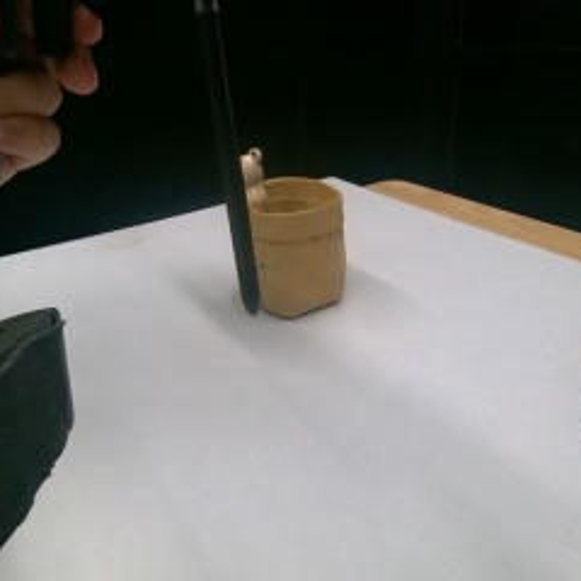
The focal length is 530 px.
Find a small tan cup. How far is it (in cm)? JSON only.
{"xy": [298, 216], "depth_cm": 32.8}
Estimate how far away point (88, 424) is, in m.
0.279
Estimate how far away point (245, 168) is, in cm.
35.2
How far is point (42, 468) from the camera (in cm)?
7.9
